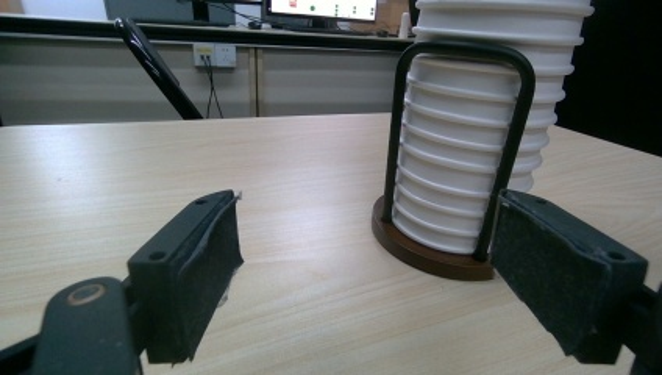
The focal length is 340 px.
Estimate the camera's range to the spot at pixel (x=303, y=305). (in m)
Depth: 0.177 meters.
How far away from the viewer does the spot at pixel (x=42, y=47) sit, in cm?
120.0 centimeters or so.
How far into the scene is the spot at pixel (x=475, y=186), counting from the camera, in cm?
Maybe 18.5 centimeters.
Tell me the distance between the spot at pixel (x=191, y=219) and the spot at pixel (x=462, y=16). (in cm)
Roughly 15.5 centimeters in a straight line.
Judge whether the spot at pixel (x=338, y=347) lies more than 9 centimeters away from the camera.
Yep
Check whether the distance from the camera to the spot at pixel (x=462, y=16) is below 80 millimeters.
Nope
